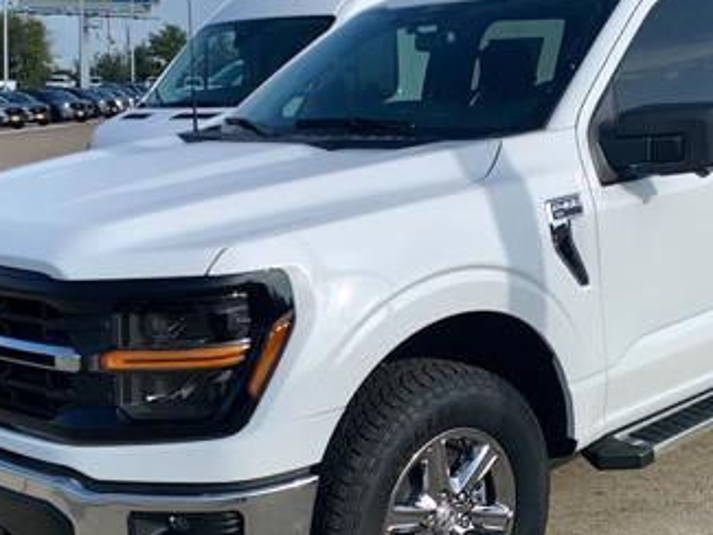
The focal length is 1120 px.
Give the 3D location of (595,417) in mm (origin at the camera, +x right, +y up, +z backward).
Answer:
(744, -467, -3443)

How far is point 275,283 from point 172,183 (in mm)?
725

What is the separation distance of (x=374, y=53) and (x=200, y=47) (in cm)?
550

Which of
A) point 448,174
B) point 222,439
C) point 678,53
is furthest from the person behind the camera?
point 678,53

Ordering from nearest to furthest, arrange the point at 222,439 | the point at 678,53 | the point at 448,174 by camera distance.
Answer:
the point at 222,439
the point at 448,174
the point at 678,53

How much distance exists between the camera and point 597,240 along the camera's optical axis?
3363 mm

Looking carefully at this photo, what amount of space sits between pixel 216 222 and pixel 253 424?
20.7 inches

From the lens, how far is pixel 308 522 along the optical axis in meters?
2.74

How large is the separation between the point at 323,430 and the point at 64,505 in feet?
2.12

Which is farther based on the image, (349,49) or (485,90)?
(349,49)

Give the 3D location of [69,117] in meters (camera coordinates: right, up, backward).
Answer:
(-13.13, 6.88, -52.83)

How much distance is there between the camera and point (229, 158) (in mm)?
3564

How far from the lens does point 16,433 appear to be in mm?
2913

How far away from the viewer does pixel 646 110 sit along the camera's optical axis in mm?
3283

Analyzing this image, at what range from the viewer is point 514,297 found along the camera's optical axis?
10.3ft

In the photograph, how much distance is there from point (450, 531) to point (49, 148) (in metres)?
30.6

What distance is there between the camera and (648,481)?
4427 millimetres

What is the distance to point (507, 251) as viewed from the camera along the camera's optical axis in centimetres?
312

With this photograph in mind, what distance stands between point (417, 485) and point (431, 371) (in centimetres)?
32

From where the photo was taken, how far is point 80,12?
8061cm

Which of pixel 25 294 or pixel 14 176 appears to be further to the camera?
pixel 14 176

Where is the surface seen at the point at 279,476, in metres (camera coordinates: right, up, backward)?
(-0.18, -0.50, -2.68)
